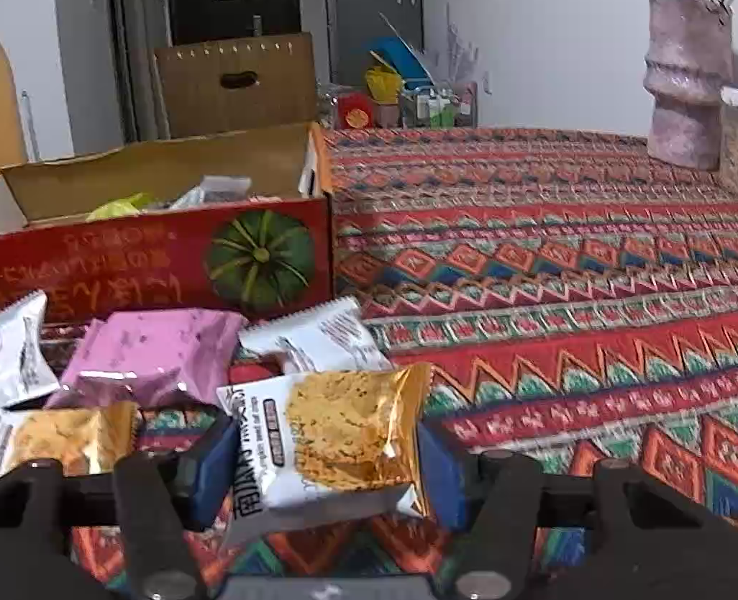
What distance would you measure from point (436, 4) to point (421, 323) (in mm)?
2702

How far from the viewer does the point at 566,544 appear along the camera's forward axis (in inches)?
6.30

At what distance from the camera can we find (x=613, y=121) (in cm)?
106.6

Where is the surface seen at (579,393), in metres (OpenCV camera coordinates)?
(0.098, 0.043, 0.234)

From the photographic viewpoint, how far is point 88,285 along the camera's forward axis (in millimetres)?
272

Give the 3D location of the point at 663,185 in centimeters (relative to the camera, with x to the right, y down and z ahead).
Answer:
(34.5, -13.3, 54.7)

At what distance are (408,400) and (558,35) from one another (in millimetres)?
1423

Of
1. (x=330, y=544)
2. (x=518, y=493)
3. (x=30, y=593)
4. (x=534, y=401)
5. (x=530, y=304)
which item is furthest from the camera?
(x=530, y=304)

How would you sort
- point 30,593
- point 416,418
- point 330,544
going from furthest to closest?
point 330,544
point 416,418
point 30,593

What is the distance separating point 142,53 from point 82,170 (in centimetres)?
381.0

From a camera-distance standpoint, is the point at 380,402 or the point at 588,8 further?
the point at 588,8

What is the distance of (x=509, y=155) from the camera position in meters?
0.637

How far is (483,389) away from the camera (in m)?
0.240

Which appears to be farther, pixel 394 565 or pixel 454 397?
pixel 454 397

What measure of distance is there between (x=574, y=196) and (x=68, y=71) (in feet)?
9.511

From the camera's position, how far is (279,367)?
25.8 cm

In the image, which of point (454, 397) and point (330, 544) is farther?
point (454, 397)

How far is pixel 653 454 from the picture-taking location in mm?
194

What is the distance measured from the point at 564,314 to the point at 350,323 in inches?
5.12

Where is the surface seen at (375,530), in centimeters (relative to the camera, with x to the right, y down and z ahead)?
(0.3, 7.8, 17.0)

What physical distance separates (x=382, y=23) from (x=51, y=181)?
2.837 meters

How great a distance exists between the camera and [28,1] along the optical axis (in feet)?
6.883

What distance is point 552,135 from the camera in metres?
0.750
